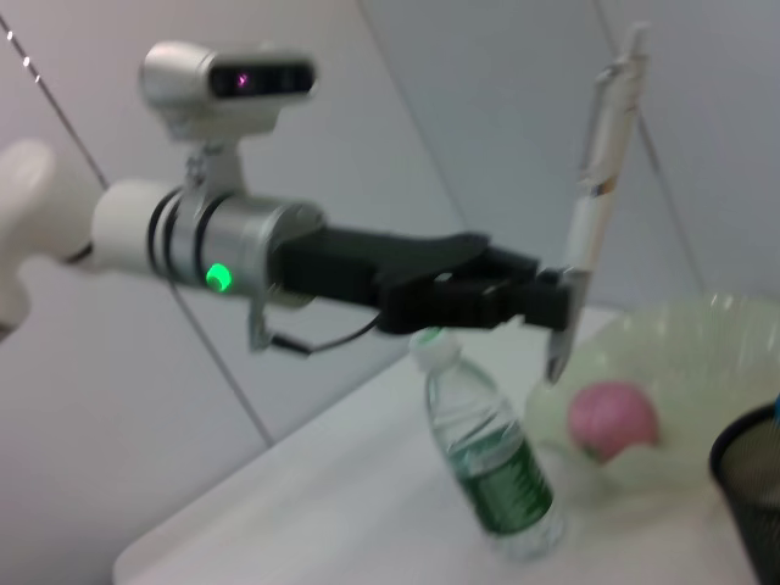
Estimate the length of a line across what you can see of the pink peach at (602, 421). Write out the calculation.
Actual size ≈ 6.5 cm
Endpoints: (569, 434), (650, 404)
Size in pixels = √((650 − 569)² + (434 − 404)²) = 86 px
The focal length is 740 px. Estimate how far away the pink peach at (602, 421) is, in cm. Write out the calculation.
Depth = focal length × actual size / size in pixels = 740 × 6.5 / 86 = 55.9 cm
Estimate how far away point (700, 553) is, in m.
0.468
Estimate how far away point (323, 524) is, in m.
0.712
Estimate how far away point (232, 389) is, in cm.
93.1
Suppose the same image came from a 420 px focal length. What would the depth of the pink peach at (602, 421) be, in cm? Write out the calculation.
Depth = focal length × actual size / size in pixels = 420 × 6.5 / 86 = 31.7 cm
